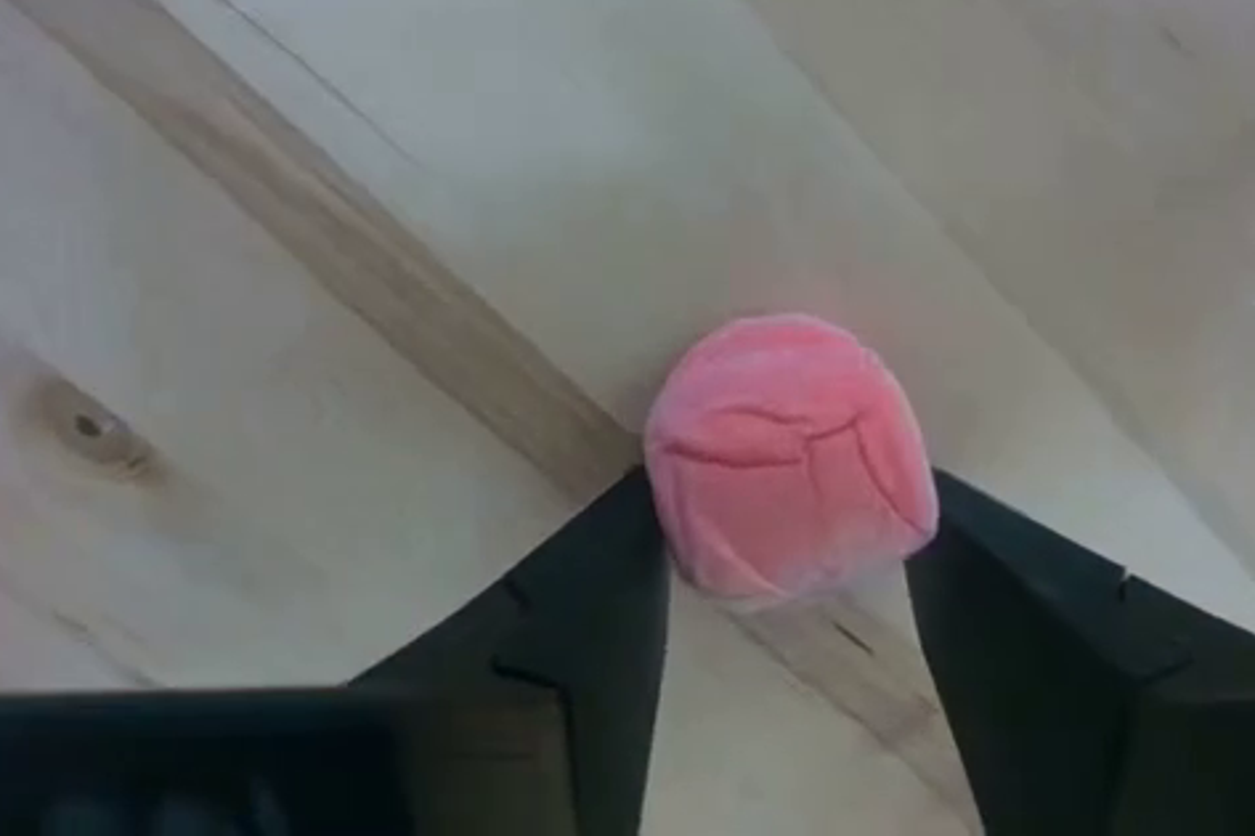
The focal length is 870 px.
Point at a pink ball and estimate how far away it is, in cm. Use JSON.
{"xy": [786, 447], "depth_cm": 8.5}
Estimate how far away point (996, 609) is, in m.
0.08
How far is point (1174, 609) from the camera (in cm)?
7.0
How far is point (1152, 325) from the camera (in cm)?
10.6
